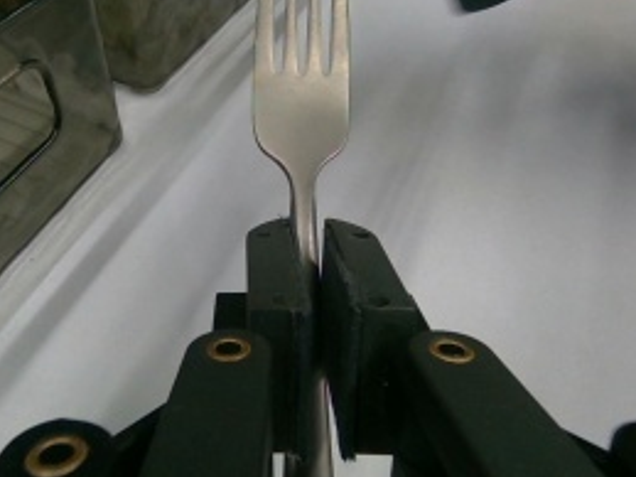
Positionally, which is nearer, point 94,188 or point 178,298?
point 178,298

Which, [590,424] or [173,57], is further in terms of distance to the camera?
[173,57]

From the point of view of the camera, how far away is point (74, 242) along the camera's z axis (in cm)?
18.6

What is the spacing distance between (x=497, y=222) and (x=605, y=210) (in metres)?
0.05

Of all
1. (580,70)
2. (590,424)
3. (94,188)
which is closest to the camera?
(590,424)

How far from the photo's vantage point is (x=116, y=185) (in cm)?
20.4

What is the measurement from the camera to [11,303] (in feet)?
0.55

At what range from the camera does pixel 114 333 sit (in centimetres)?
16.8

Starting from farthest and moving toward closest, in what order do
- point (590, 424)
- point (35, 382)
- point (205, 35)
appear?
point (205, 35), point (590, 424), point (35, 382)

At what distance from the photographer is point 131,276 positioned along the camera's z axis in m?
0.18

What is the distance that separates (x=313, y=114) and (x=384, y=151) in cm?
12.2

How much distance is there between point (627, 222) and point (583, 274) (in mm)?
38

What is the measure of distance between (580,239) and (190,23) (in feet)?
0.63

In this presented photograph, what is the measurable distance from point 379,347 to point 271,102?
0.07 meters

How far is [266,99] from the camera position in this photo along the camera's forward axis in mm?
120

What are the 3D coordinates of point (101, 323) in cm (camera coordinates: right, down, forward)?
(-7.1, 2.8, 16.9)

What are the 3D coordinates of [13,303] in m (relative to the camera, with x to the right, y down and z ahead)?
(-0.102, 0.022, 0.169)

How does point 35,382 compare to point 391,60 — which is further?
point 391,60

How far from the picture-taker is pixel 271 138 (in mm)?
115

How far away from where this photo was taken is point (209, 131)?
0.23 metres

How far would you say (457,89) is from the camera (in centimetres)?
26.7

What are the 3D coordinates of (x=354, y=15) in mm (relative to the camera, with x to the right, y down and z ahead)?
(20, -123, 296)

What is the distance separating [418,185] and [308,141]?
120 mm
